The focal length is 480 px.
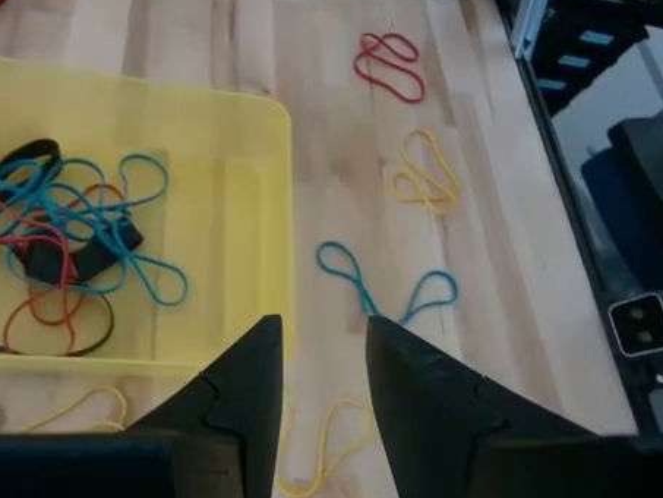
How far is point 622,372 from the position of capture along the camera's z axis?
40.2 centimetres

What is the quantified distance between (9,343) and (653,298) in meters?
0.45

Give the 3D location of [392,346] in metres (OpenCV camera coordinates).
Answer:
(0.011, 0.018, 0.089)

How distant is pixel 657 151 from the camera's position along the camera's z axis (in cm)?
120.1

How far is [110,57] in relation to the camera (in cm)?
37.6

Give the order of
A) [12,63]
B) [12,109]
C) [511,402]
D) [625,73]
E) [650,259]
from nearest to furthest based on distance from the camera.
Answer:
[511,402], [12,63], [12,109], [650,259], [625,73]

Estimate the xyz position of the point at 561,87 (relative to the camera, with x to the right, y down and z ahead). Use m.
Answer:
(0.336, -0.239, 0.736)

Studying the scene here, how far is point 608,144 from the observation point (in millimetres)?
1221

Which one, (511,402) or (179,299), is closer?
(511,402)

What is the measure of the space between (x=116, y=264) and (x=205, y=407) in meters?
0.27

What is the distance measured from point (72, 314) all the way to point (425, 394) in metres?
0.27

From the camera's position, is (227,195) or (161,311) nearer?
(161,311)

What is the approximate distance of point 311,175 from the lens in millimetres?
390

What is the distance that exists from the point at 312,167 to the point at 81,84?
0.597ft

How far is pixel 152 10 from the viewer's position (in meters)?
0.41

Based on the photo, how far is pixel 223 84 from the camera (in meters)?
0.40

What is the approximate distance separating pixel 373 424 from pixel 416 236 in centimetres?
15.4

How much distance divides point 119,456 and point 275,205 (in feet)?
0.99

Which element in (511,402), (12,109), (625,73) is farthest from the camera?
(625,73)

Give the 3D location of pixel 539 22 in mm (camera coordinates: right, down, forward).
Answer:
(227, -250, 547)

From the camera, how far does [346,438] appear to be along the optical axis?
1.010ft

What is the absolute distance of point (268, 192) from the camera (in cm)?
36.1

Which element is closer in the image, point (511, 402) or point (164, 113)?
point (511, 402)
